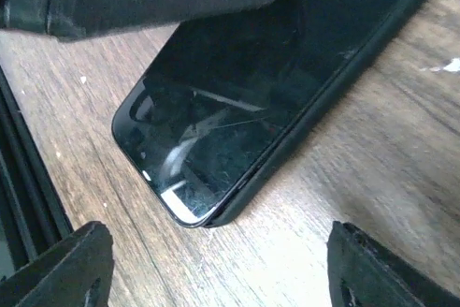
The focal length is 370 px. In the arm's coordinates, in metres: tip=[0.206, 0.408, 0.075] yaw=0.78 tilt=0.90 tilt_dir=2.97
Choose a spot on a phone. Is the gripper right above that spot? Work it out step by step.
Phone: pixel (239, 85)
Where the gripper would land: (309, 232)
Gap right in the image ≈ -0.019 m
Gap up in the image ≈ 0.058 m
Image right, in the arm's axes = (cos(yaw), sin(yaw)) = (cos(0.78), sin(0.78)) = (0.711, 0.703)
Image up, in the arm's axes = (-sin(yaw), cos(yaw)) = (-0.703, 0.711)
Move = gap right × image right + gap up × image up = -0.019 × (0.711, 0.703) + 0.058 × (-0.703, 0.711) = (-0.054, 0.028) m
New position = tip + move = (0.206, 0.408) + (-0.054, 0.028) = (0.152, 0.436) m
Length of the move = √((-0.054)² + 0.028²) = 0.061 m
Lined up (within 0.02 m)? 0.061 ≥ 0.02, so no
